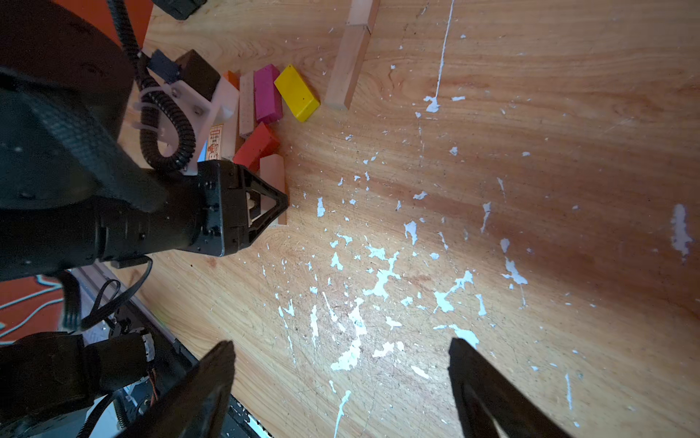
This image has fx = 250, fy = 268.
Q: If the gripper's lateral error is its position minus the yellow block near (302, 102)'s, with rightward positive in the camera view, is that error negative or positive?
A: positive
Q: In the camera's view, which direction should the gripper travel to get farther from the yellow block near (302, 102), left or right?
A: right
